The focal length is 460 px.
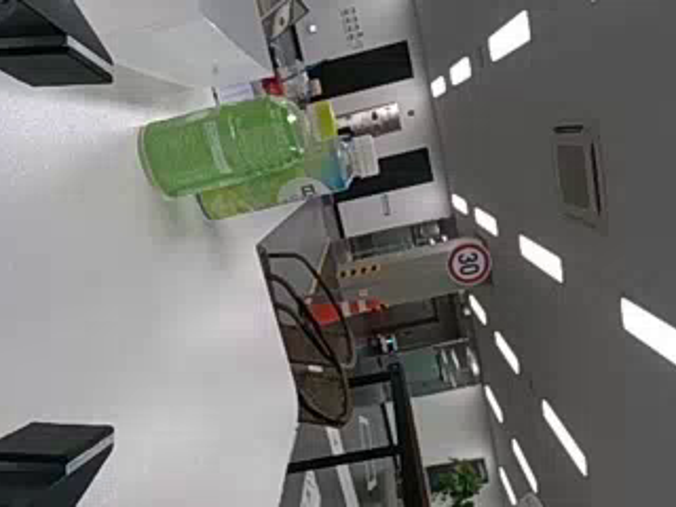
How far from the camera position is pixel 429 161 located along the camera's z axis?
31.051ft

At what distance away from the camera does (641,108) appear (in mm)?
2876

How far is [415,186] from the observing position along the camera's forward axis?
958.0cm

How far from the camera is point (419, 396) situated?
10.312 metres

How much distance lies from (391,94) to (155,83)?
9.473m

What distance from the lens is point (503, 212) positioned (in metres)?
6.081

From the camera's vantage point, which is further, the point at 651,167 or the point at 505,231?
the point at 505,231

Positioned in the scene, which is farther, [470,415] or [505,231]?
[470,415]

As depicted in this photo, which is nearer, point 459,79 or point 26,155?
point 26,155

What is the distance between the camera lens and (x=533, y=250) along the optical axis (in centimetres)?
524.9

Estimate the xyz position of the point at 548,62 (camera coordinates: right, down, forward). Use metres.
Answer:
(1.827, -1.666, 3.963)

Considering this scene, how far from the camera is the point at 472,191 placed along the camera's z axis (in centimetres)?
746.9

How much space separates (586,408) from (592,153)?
267.3 cm

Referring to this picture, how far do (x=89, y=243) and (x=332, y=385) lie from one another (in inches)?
58.22

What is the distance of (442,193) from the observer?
952.7cm

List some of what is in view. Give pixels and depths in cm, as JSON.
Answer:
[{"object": "bin", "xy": [182, 43], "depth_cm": 34.1}]

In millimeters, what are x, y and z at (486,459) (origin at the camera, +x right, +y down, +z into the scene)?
(3304, 4582, 10172)

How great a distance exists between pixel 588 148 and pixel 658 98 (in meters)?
0.881
